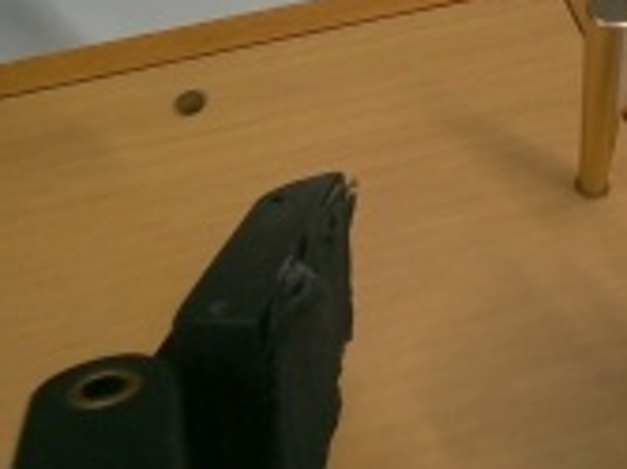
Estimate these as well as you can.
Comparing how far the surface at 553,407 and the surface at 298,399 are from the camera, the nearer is the surface at 298,399.
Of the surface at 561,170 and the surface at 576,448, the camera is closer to the surface at 576,448.
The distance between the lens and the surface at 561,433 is 12cm.
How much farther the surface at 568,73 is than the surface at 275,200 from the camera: 6cm.
